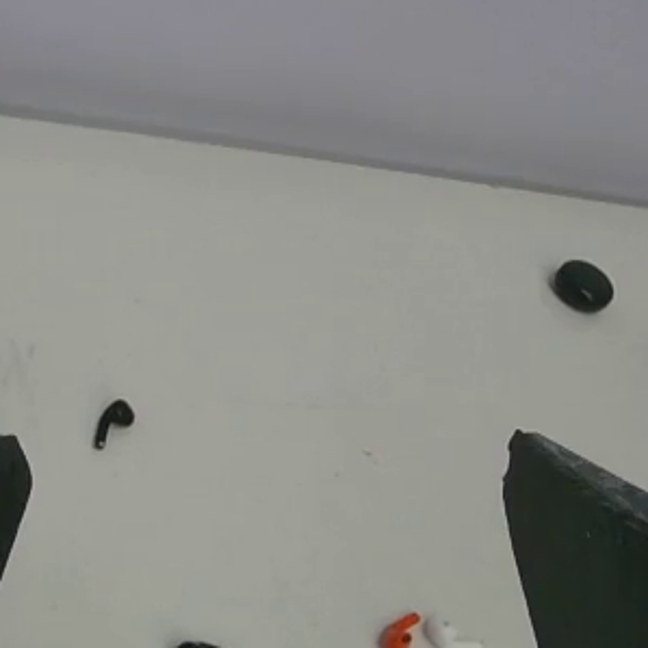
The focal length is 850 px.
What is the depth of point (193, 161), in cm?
65.8
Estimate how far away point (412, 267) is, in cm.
65.7
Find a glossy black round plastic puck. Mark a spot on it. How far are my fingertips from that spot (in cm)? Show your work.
Where the fingertips would meet: pixel (252, 450), depth ≈ 14.9 cm
Glossy black round plastic puck: pixel (581, 284), depth ≈ 68.3 cm
Forward = object depth - fingertip depth = 68.3 - 14.9 = 53.4 cm
Right of the fingertips ≈ 26.5 cm
Down from the fingertips ≈ -6.8 cm
Total distance = √(forward² + right² + down²) = √(53.4² + 26.5² + (-6.8)²) = 60.0 cm
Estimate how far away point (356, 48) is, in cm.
67.0
